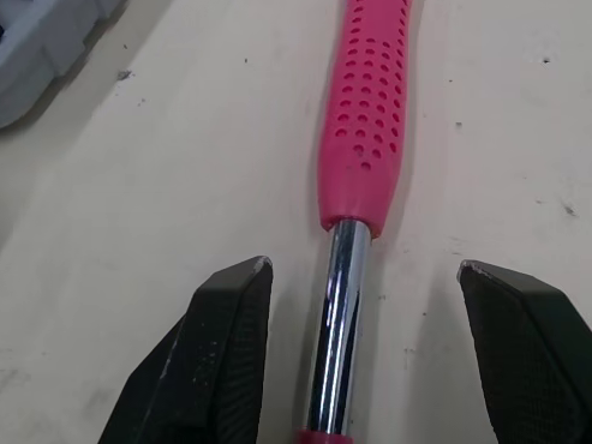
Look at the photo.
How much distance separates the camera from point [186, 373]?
6.3 cm.
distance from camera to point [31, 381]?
10.5 cm.
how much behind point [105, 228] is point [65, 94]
2.0 cm.
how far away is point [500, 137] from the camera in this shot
13.3 cm.
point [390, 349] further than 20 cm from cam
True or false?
False.
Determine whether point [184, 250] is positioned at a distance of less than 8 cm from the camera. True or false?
False.
